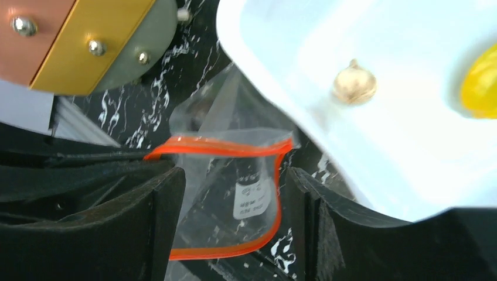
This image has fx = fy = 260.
how wide would u say the garlic bulb is
Report lengths in cm. Number only.
4.5

Let me know the depth of the garlic bulb. Report lengths in cm. Number only.
27.3

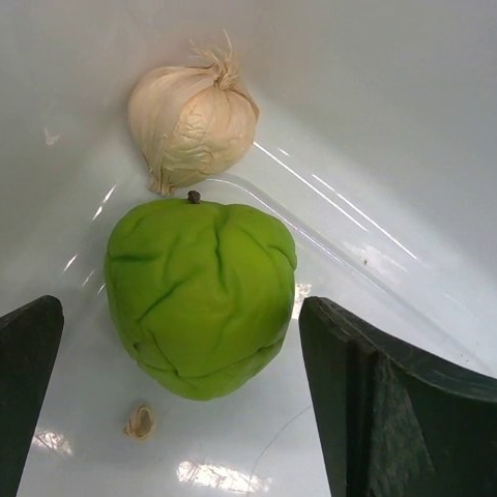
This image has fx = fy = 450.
Let me know the depth of the white tub. Report lengths in cm. Number only.
17.3

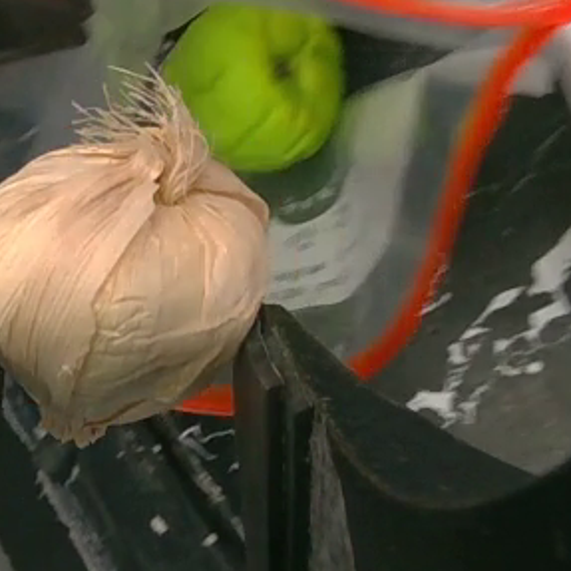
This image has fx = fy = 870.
Let me know the depth of the beige garlic bulb at pixel column 112, row 269. Report lengths in cm. Number only.
12.1

